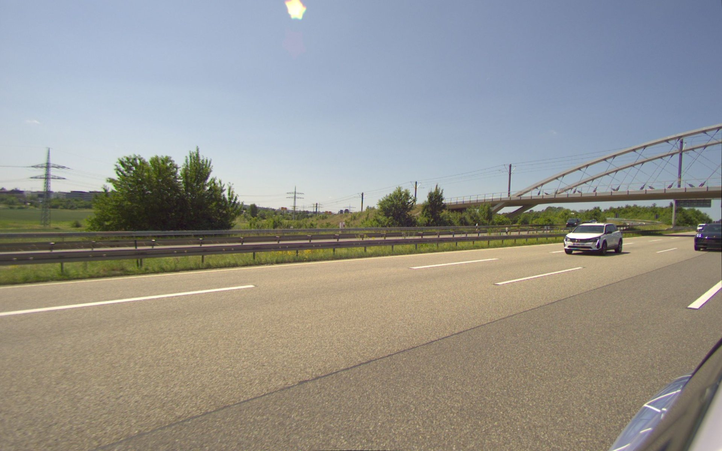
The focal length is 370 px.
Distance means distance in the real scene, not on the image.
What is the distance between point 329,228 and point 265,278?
27186 mm

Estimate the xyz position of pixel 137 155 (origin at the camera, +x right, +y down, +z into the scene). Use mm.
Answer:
(-17539, -5068, 29960)

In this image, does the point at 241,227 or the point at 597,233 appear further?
the point at 241,227

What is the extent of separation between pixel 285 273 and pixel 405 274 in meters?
3.76

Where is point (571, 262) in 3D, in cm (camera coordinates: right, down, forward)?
(849, 157, 1474)

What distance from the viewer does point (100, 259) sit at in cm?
1122

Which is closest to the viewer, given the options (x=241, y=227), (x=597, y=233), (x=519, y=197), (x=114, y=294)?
(x=114, y=294)

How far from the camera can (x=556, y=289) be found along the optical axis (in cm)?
856

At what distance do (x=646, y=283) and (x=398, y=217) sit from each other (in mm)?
39850

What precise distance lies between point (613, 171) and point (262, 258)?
73.5 meters

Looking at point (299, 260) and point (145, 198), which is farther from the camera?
point (145, 198)

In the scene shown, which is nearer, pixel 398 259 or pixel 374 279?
pixel 374 279

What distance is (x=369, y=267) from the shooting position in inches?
527

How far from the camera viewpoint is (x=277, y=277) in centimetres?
1091

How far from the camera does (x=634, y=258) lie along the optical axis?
16703 mm

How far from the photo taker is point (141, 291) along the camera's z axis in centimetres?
856

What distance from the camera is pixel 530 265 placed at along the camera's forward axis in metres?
13.5

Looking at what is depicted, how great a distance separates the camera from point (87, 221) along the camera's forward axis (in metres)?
28.8

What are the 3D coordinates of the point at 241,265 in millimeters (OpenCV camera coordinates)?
(-4243, 1591, 13758)

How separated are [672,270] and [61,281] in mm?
18327

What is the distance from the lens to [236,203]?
34.3m

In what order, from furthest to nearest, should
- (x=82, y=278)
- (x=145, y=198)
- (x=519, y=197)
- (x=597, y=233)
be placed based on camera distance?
(x=519, y=197) > (x=145, y=198) > (x=597, y=233) > (x=82, y=278)

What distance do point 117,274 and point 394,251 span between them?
12.1 m
